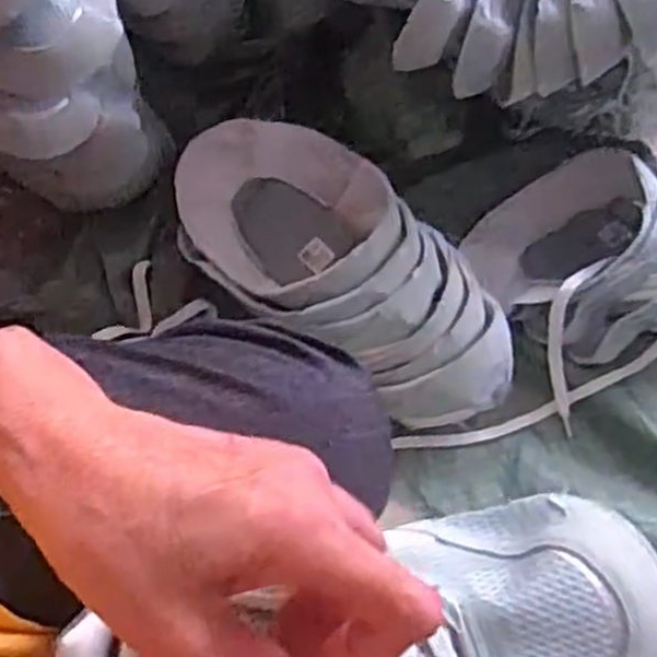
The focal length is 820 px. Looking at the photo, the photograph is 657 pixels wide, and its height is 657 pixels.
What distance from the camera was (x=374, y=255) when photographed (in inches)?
27.28

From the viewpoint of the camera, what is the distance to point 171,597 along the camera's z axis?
24.5 centimetres

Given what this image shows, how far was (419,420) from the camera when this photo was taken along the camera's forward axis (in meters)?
0.759

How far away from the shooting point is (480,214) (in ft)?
3.010

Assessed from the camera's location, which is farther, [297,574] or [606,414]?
[606,414]

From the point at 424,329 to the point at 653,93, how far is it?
327 millimetres

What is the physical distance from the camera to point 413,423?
763 millimetres

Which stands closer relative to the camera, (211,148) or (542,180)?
(211,148)

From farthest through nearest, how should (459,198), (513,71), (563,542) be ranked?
(459,198) → (513,71) → (563,542)

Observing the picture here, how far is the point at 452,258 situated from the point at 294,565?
21.77 inches

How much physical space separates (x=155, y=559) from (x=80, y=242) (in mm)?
620

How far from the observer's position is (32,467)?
241mm

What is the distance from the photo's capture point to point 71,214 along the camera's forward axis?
806 mm

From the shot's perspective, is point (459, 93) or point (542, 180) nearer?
point (459, 93)

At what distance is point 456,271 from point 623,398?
0.211 metres

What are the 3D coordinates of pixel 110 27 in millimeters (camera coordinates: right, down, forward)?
(-167, -232, 604)

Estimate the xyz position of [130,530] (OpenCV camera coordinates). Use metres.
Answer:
(-0.058, 0.058, 0.242)

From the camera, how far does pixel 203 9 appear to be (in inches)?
30.74

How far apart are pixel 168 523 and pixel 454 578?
0.508 feet

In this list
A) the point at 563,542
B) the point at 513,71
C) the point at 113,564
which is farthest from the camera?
the point at 513,71

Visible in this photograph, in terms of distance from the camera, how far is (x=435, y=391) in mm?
745

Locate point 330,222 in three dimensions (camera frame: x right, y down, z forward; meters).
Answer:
(0.002, -0.099, 0.760)

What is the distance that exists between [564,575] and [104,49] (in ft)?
1.610
